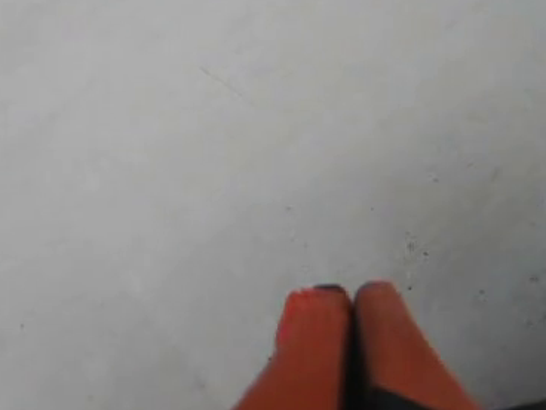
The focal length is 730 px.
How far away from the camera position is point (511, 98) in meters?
0.220

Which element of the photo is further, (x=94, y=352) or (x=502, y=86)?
(x=502, y=86)

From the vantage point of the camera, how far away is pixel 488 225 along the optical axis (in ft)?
0.677

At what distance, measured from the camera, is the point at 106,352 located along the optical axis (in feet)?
0.589

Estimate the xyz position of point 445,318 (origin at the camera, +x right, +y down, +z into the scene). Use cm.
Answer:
(4.6, 3.0, 19.6)

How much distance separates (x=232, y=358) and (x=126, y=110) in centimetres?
7.0

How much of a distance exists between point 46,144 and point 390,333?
122 mm

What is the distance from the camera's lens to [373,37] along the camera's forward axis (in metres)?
0.218

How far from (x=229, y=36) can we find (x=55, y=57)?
47 mm

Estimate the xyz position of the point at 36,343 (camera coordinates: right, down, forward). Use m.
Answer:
(-0.054, 0.031, 0.177)

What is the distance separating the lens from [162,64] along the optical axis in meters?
0.203

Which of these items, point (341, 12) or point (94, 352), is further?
point (341, 12)

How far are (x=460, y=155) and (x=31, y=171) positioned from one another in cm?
11.7

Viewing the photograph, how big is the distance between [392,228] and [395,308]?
0.316ft

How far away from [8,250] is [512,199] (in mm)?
136

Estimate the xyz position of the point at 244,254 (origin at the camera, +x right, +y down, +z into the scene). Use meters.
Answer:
(-0.007, 0.013, 0.192)

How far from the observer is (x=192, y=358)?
18.2 centimetres

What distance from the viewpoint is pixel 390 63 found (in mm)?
216

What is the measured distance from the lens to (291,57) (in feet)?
0.691

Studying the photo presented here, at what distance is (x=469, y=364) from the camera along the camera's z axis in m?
0.193

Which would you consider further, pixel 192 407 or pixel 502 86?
pixel 502 86
